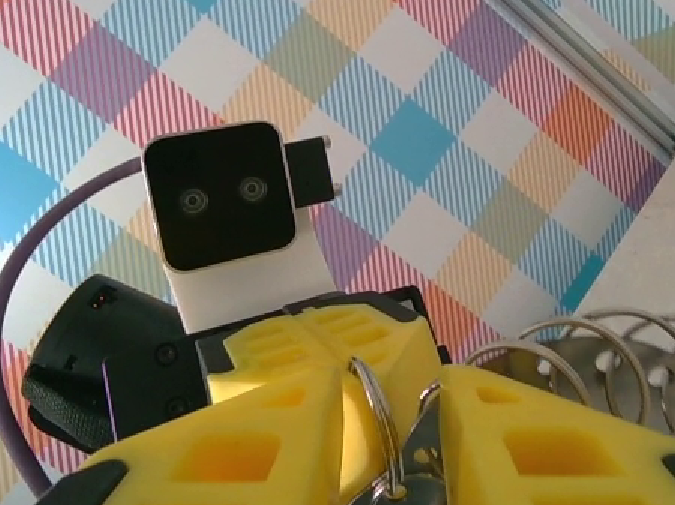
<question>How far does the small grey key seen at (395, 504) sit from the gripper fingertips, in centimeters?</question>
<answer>2.6 centimeters</answer>
